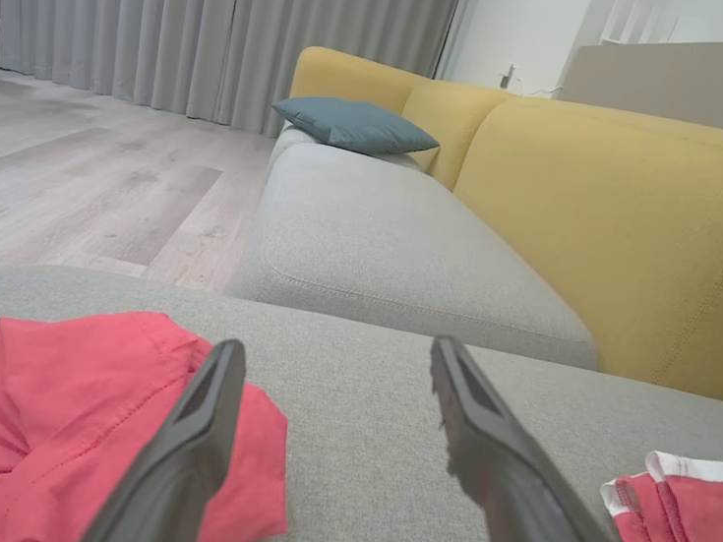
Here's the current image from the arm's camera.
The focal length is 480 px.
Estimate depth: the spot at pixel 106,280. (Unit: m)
0.451 metres
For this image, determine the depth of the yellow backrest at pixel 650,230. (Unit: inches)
30.6 inches
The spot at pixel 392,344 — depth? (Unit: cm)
46.6 centimetres
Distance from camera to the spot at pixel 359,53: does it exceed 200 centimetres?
Yes
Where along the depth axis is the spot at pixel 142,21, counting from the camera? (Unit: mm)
3277 millimetres
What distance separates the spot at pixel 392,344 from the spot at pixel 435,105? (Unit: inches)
74.7 inches
